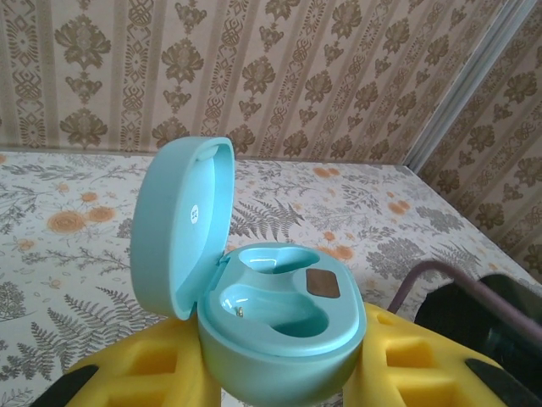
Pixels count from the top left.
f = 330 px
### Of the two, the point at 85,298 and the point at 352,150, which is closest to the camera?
the point at 85,298

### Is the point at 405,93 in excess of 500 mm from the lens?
yes

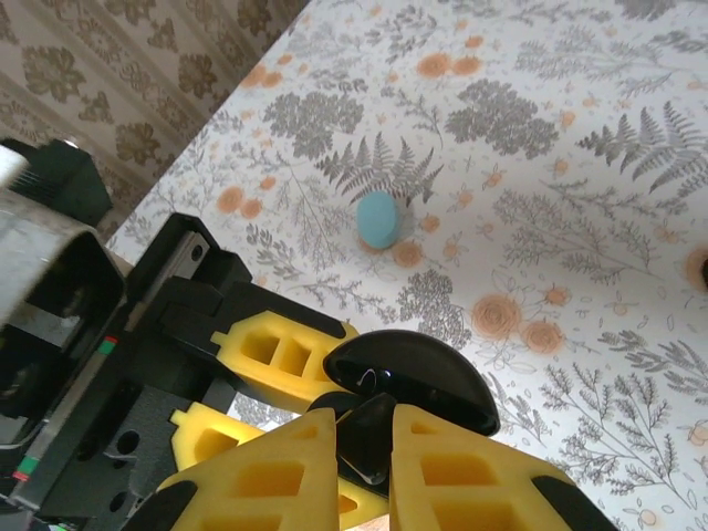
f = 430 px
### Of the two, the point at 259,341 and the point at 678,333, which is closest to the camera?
the point at 259,341

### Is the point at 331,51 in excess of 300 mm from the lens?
yes

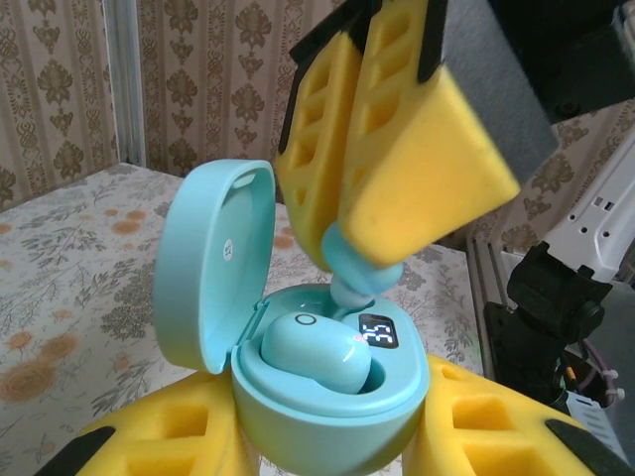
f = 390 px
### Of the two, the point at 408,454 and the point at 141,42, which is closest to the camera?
the point at 408,454

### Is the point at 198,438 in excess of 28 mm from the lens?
yes

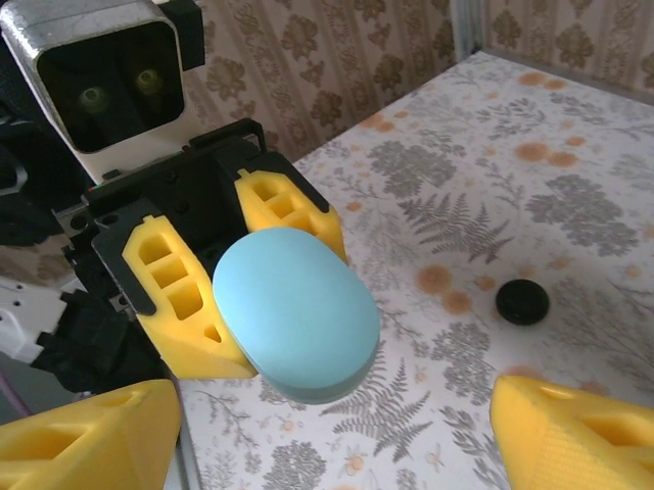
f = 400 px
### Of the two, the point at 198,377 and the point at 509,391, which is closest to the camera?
the point at 509,391

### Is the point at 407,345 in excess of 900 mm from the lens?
no

